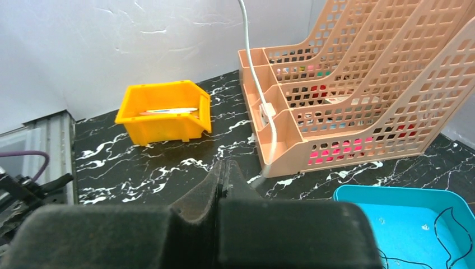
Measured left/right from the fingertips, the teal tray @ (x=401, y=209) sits 279 mm to the right.
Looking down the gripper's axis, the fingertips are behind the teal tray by 77 mm.
